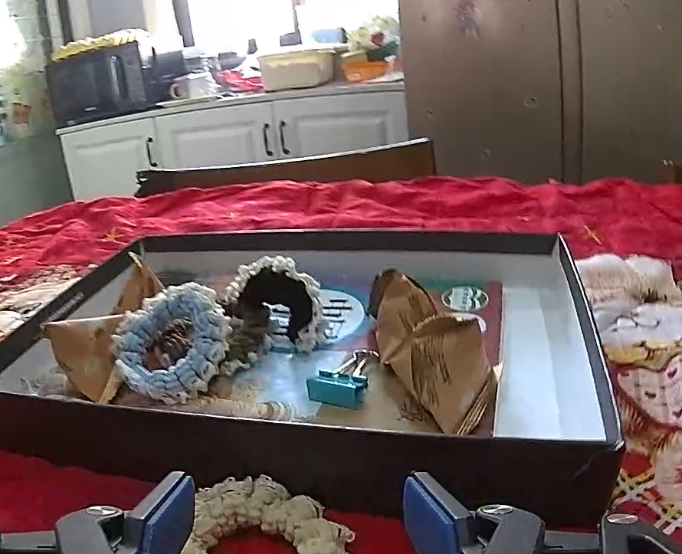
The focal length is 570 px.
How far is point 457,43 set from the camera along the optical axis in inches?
50.78

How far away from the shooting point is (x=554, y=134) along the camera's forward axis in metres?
1.319

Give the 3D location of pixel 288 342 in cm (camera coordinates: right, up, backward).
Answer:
(-3.0, -3.8, -32.6)

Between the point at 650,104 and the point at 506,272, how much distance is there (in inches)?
45.80

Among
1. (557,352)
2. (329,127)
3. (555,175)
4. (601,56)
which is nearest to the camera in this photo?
(557,352)

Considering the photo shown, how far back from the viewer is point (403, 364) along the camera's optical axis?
262mm

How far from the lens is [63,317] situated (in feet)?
1.131

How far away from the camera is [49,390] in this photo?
0.957 ft

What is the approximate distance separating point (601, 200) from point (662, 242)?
0.125m

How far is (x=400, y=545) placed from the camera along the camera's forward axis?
191 millimetres

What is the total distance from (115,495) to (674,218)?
1.703 feet

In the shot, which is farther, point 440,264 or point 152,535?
point 440,264

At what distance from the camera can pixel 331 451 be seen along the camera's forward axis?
0.199 m

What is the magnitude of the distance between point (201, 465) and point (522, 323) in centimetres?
20.4

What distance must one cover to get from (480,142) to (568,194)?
34.06 inches

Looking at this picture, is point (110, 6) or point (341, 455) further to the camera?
point (110, 6)

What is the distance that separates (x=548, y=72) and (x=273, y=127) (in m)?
0.916

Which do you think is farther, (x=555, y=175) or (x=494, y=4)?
(x=555, y=175)

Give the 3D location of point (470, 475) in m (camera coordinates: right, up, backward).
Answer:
(0.046, -0.068, -0.188)

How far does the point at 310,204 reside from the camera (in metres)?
0.582

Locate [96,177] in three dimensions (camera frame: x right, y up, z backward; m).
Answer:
(-0.926, 0.403, -2.038)

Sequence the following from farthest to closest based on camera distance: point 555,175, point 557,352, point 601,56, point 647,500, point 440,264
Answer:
point 555,175
point 601,56
point 440,264
point 557,352
point 647,500

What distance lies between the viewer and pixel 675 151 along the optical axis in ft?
4.081
